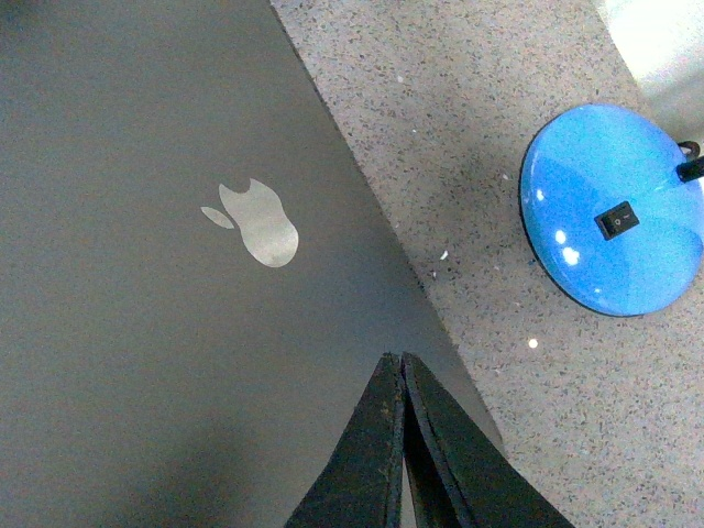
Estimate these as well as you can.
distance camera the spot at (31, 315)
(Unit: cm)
18cm

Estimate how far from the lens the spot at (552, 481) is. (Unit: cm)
24cm

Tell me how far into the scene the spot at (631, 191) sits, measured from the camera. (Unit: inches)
10in

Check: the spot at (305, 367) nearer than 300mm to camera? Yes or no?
Yes

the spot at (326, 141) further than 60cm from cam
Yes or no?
No

